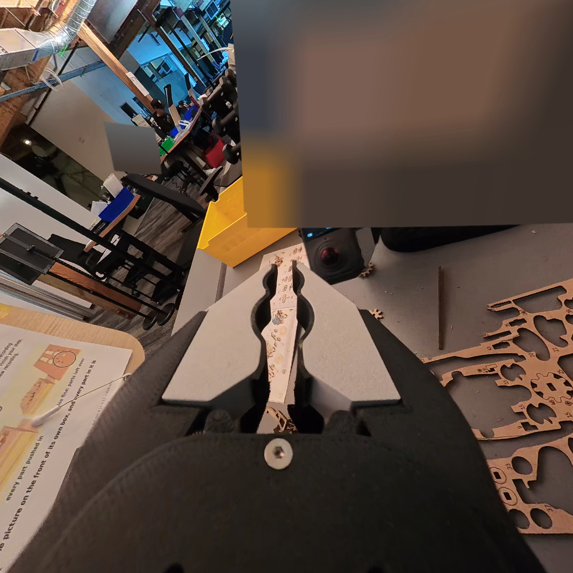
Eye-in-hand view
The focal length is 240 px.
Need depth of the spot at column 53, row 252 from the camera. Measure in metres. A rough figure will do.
1.81 m.
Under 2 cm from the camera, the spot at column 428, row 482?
No.
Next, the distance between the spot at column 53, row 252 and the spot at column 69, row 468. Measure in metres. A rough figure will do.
2.22 m.
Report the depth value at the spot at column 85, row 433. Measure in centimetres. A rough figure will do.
28 cm.
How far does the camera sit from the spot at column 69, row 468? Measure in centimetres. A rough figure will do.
26 cm.
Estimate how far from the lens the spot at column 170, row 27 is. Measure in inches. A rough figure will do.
180 in.
